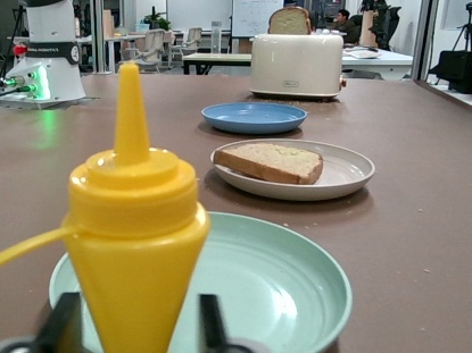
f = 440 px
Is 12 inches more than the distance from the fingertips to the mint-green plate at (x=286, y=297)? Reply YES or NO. YES.
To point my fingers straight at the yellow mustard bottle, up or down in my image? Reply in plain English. Aiming the end effector at the yellow mustard bottle requires, in the camera image, a move up.
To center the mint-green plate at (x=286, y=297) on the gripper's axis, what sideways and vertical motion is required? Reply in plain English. To line the gripper up with the mint-green plate at (x=286, y=297) in its own frame, it should move 3.7 inches to the right and 2.2 inches down.
